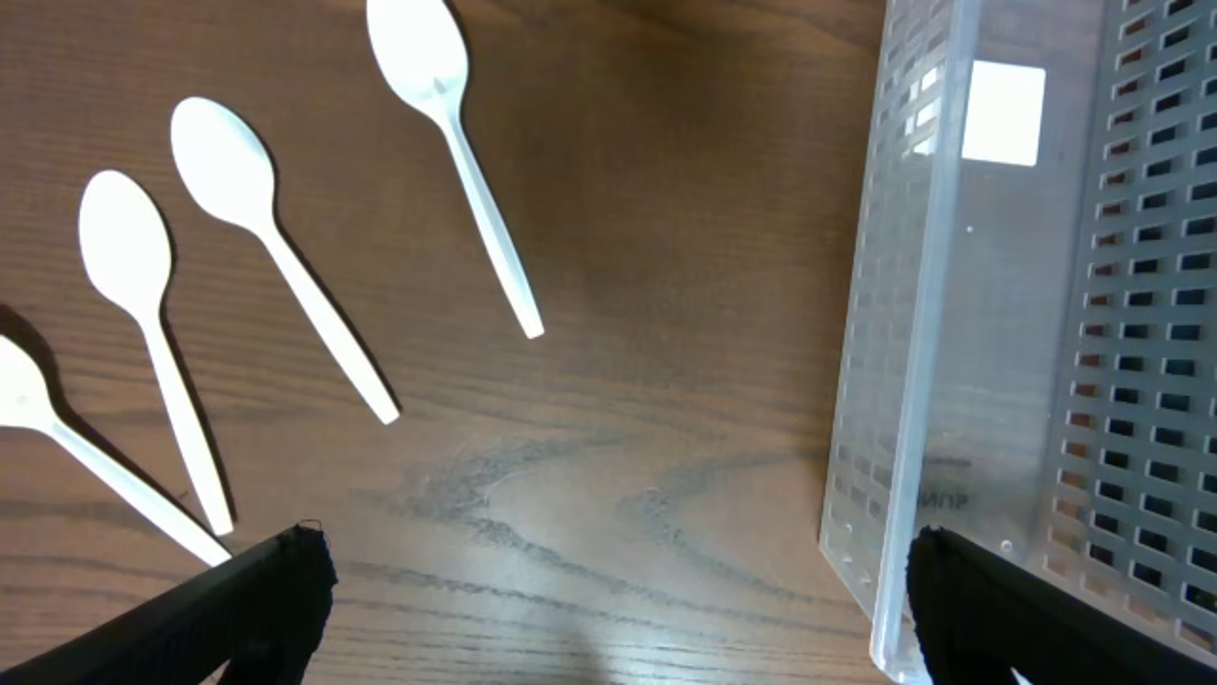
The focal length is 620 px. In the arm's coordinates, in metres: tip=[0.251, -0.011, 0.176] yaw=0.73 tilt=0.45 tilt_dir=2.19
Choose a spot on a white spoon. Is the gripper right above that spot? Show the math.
White spoon: at (124, 236)
Spot straight below the gripper: (589, 414)
Offset right in the image ≈ -0.206 m
Offset up in the image ≈ 0.077 m
Image right, in the arm's axes = (cos(yaw), sin(yaw)) = (cos(0.73), sin(0.73)) = (0.745, 0.667)
Image up, in the arm's axes = (-sin(yaw), cos(yaw)) = (-0.667, 0.745)
Move = offset right * image right + offset up * image up = -0.206 * (0.745, 0.667) + 0.077 * (-0.667, 0.745) = (-0.205, -0.080) m
Goal = tip + move = (0.251, -0.011) + (-0.205, -0.080) = (0.046, -0.091) m
Distance to move = sqrt((-0.205)^2 + (-0.080)^2) = 0.220 m
Lined up (within 0.02 m)? 0.220 >= 0.02, so no
